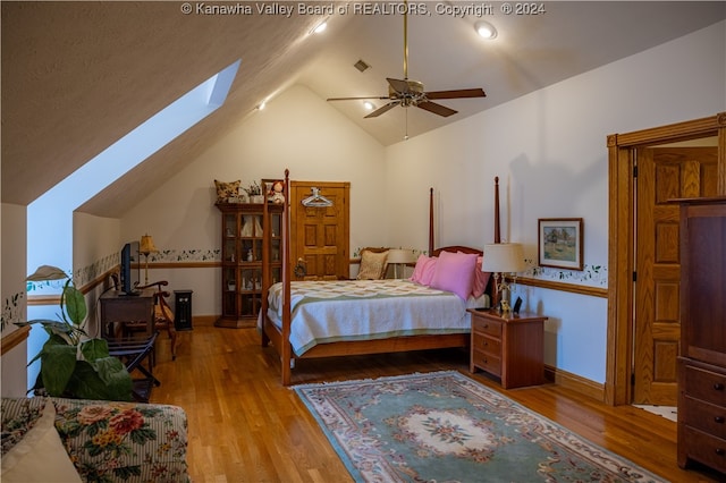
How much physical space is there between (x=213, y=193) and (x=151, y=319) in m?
2.97

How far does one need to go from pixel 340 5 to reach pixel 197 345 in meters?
4.02

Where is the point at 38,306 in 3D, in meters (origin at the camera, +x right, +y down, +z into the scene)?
(-2.51, 0.50, 4.05)

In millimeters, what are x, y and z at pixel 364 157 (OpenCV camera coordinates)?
(27, -1317, 8164)

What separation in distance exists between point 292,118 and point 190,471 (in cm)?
582

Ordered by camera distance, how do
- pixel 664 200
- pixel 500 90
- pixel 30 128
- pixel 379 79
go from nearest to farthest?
pixel 30 128
pixel 664 200
pixel 500 90
pixel 379 79

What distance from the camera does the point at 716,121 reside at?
3248 millimetres

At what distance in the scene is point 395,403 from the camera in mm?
4027

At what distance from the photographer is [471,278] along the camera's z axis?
511 cm

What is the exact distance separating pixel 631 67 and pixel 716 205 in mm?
1532

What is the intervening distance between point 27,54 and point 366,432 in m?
2.86

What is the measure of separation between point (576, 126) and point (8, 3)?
4.10 metres

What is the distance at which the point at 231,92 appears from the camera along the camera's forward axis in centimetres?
412

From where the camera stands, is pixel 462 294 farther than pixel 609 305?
Yes

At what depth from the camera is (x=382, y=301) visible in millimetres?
4852

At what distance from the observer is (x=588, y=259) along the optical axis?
4242 millimetres

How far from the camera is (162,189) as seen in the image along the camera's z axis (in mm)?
7246

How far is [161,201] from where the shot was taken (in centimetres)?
724

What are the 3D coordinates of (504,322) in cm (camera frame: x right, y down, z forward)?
(119, 68, 442)

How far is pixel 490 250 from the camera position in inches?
183

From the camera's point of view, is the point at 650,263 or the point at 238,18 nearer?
the point at 238,18

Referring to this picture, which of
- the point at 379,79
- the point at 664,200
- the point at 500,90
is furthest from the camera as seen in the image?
the point at 379,79

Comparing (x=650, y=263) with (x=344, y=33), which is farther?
(x=344, y=33)
